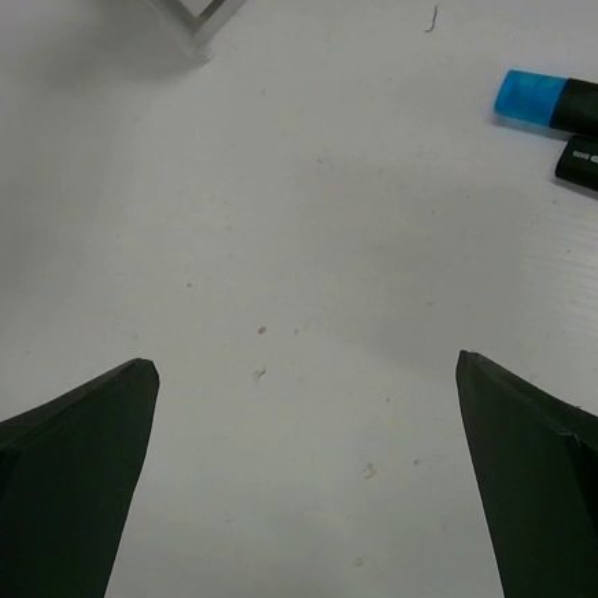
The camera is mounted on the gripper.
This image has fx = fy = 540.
Question: What width must the gripper clear to close on the blue cap @ column 528, row 98? [cm] Use a full sentence.
Answer: Measured across, the blue cap @ column 528, row 98 comes to 3.1 centimetres.

Question: Estimate how far from the lens the marker @ column 567, row 104 is. [cm] Use a full sentence.
Answer: The camera sees the marker @ column 567, row 104 at a depth of 27.3 centimetres.

Question: distance from camera to the blue cap @ column 528, row 98? [cm] Use a full sentence.
Answer: In camera coordinates, the blue cap @ column 528, row 98 has a depth of 28.4 centimetres.

Question: Between the blue cap @ column 528, row 98 and the marker @ column 567, row 104, what's the distance? [cm] Use a full sentence.
Answer: Between the blue cap @ column 528, row 98 and the marker @ column 567, row 104, the distance is 2.0 centimetres.

